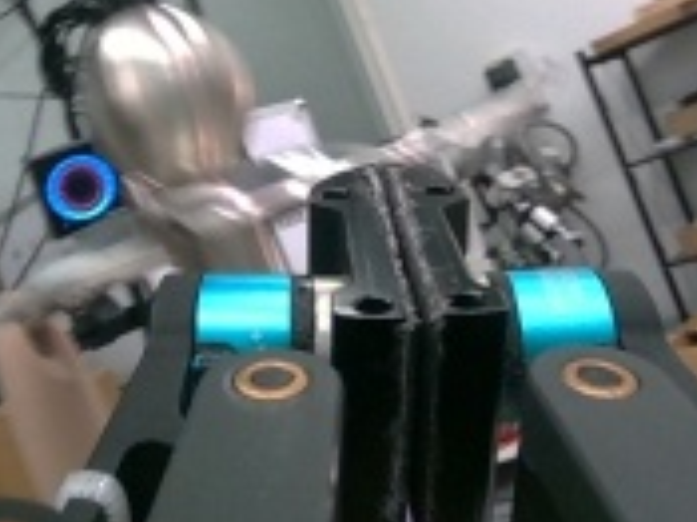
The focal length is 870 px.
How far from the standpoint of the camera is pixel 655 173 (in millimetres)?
3382

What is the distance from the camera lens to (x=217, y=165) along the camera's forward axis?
0.525 feet

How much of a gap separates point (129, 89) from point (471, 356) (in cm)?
9.6

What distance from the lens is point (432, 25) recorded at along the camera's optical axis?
3728 mm

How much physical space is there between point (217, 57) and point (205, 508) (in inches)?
4.57

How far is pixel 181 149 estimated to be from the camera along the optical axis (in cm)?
15.6

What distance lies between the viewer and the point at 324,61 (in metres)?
3.693

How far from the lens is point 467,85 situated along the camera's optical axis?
3700 mm

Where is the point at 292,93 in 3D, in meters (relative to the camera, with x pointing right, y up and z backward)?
(-0.235, 0.693, -3.539)

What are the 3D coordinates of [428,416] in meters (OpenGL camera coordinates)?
(0.008, -0.015, -0.088)

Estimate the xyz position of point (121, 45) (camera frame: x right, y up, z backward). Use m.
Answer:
(-0.042, 0.040, -0.155)

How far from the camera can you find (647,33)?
120.74 inches

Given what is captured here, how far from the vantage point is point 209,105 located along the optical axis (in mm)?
157

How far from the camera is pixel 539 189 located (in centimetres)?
331.9
